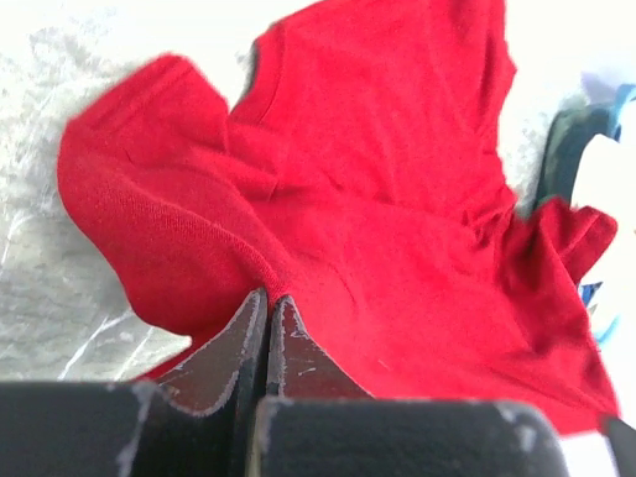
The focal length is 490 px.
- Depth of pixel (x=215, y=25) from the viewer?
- Approximately 28.8 cm
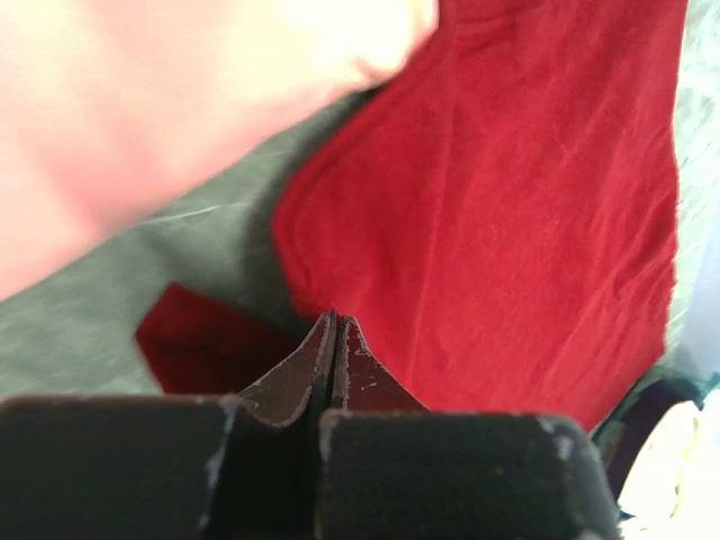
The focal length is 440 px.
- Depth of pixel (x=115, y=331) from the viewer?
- Approximately 18.2 cm
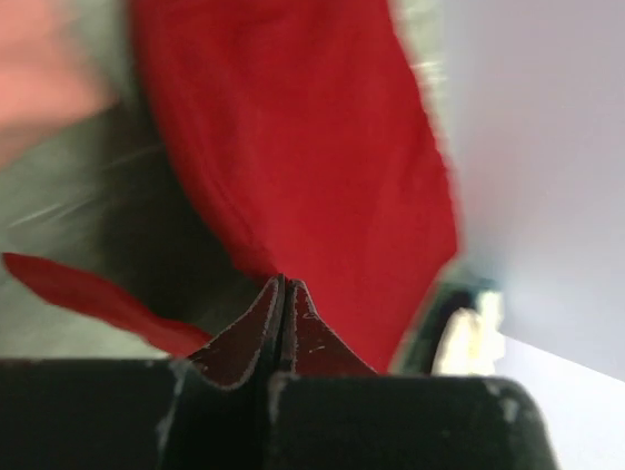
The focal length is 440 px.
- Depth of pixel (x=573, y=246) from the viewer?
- Approximately 68.0 cm
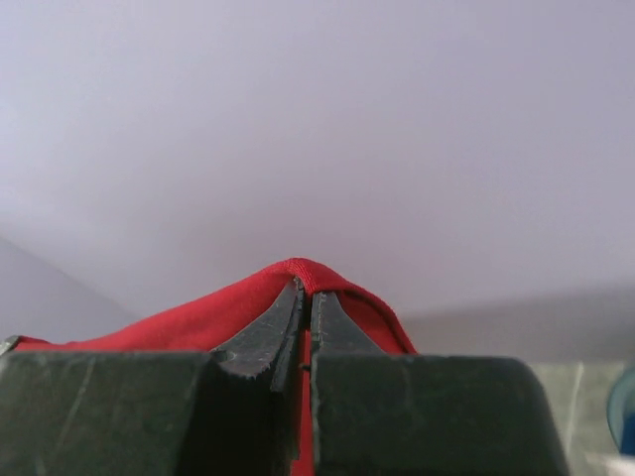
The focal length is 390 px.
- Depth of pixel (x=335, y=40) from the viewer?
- Approximately 28.8 cm
